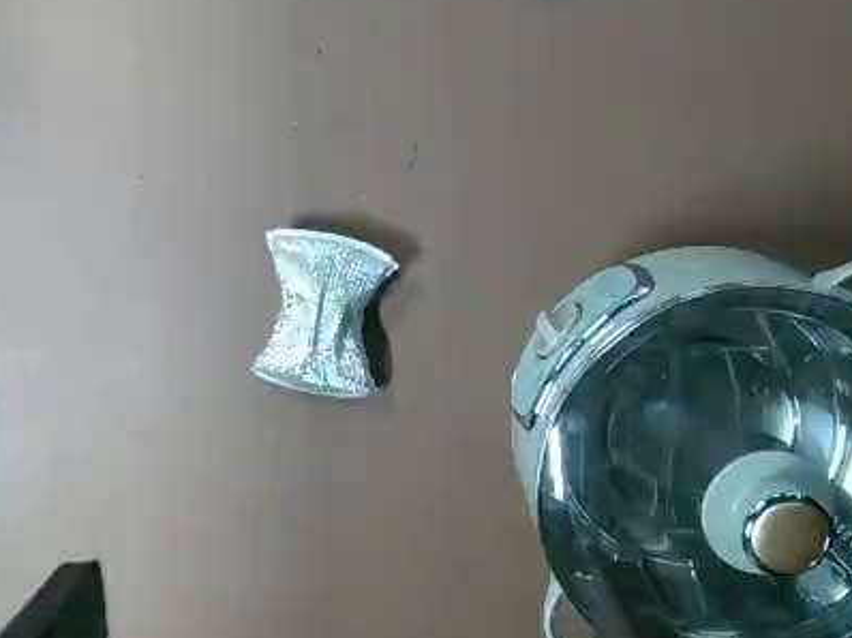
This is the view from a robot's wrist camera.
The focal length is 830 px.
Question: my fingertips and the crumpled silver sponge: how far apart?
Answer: ~16.9 inches

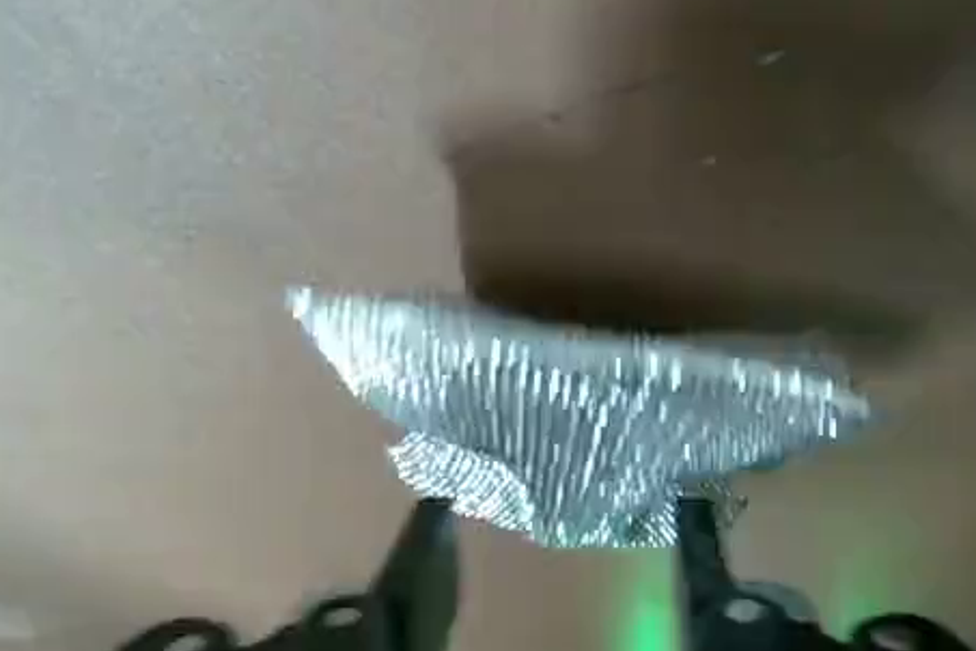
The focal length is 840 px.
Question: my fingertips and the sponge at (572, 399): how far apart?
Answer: ~2.0 inches

